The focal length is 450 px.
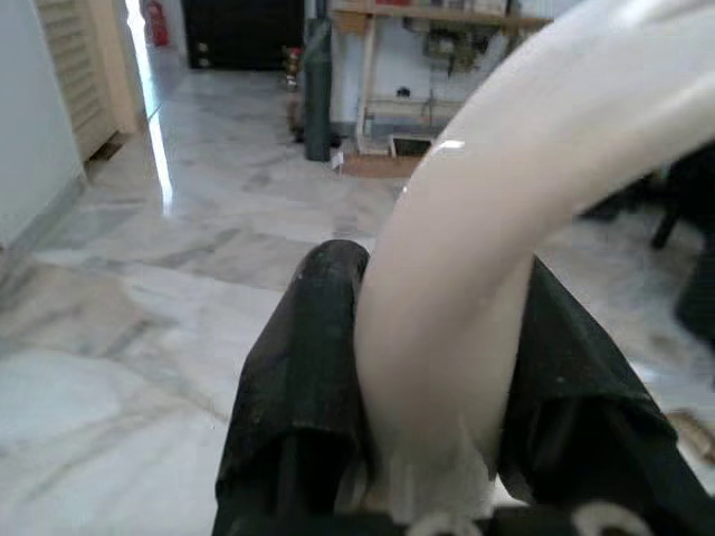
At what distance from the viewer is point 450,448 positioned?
61mm

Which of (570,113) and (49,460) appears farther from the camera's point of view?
(49,460)

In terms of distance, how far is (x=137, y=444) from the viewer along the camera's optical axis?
2.840 ft

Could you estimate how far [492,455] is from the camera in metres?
0.064

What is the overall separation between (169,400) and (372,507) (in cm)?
100.9

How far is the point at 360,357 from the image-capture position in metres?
0.061

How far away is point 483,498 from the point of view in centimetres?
6.5

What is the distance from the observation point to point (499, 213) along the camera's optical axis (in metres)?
0.065

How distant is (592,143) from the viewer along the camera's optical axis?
0.199 feet

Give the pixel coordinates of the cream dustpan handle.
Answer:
(469, 269)

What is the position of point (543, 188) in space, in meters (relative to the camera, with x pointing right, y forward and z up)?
(0.026, 0.063, 0.010)

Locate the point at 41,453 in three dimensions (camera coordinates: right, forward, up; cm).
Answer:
(-59.0, 84.3, -35.6)

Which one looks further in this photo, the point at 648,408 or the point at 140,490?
the point at 140,490

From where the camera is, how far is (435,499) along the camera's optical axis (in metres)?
0.063

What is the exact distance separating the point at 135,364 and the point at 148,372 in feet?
0.144

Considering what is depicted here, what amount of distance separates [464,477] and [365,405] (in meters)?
0.018

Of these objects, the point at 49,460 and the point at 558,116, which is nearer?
the point at 558,116

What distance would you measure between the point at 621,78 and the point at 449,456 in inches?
2.18
